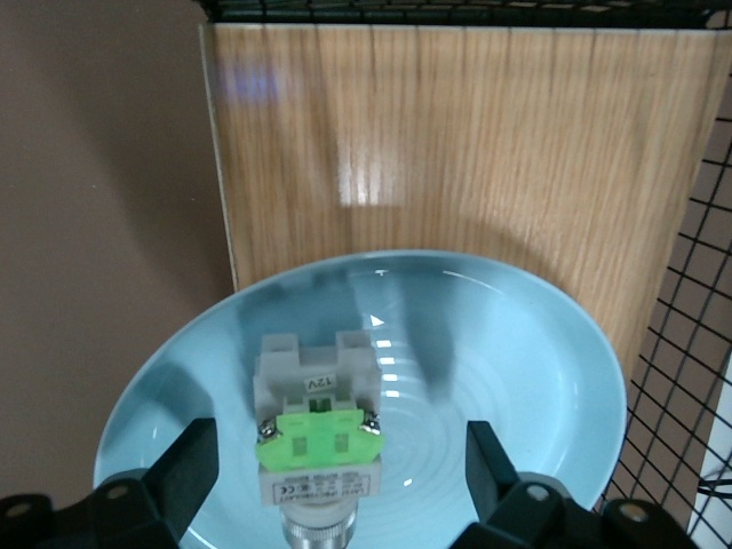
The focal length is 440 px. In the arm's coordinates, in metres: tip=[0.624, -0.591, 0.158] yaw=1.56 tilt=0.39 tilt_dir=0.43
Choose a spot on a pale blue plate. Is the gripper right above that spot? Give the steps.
Pale blue plate: at (519, 372)
Going straight down, the gripper lands at: (341, 447)
Error right in the picture ~ 0.067 m
Error up in the picture ~ 0.026 m
Picture right, in the arm's axes = (cos(yaw), sin(yaw)) = (cos(1.56), sin(1.56)) = (0.011, 1.000)
Picture up, in the arm's axes = (-sin(yaw), cos(yaw)) = (-1.000, 0.011)
Move = error right * picture right + error up * picture up = 0.067 * (0.011, 1.000) + 0.026 * (-1.000, 0.011) = (-0.025, 0.067) m
Target = tip + move = (0.624, -0.591) + (-0.025, 0.067) = (0.599, -0.524) m
Distance to move = sqrt((-0.025)**2 + 0.067**2) = 0.072 m
Lined up (within 0.02 m)? 0.072 >= 0.02, so no
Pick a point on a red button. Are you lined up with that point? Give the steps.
Red button: at (316, 440)
Going straight down, the gripper lands at: (341, 447)
Error right in the picture ~ -0.009 m
Error up in the picture ~ 0.031 m
Picture right, in the arm's axes = (cos(yaw), sin(yaw)) = (cos(1.56), sin(1.56)) = (0.011, 1.000)
Picture up, in the arm's axes = (-sin(yaw), cos(yaw)) = (-1.000, 0.011)
Move = error right * picture right + error up * picture up = -0.009 * (0.011, 1.000) + 0.031 * (-1.000, 0.011) = (-0.031, -0.009) m
Target = tip + move = (0.624, -0.591) + (-0.031, -0.009) = (0.593, -0.600) m
Distance to move = sqrt((-0.031)**2 + (-0.009)**2) = 0.032 m
Lined up (within 0.02 m)? 0.032 >= 0.02, so no
